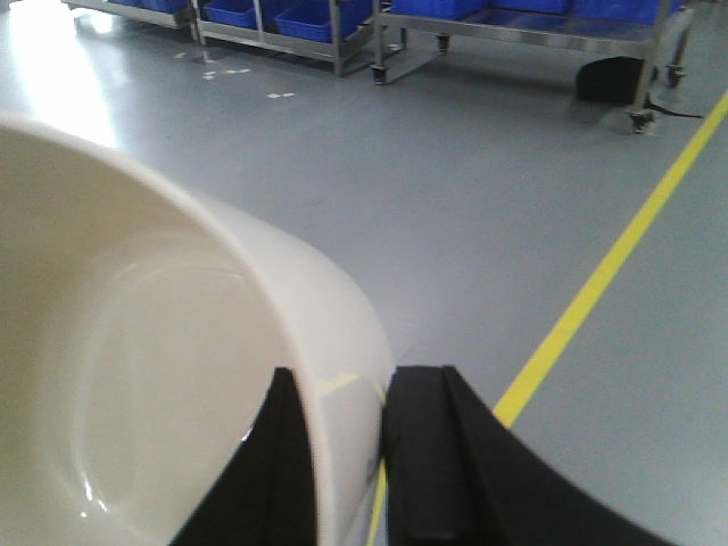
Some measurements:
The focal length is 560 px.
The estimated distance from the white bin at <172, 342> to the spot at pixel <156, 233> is 34 millimetres.
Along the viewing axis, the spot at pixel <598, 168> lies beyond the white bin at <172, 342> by 2029 millimetres.
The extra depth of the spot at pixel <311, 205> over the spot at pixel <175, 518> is 1927 millimetres.
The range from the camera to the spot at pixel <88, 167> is 135 millimetres.
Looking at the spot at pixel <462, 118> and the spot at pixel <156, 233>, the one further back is the spot at pixel <462, 118>.
